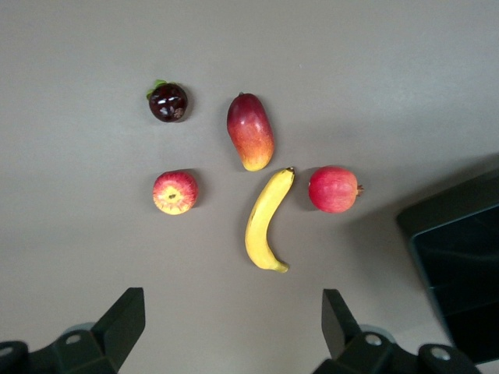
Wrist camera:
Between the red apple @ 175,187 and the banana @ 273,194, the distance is 15.6 cm.
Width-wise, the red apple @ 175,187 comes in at 6.9 cm.
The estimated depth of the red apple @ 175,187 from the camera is 46.9 cm.
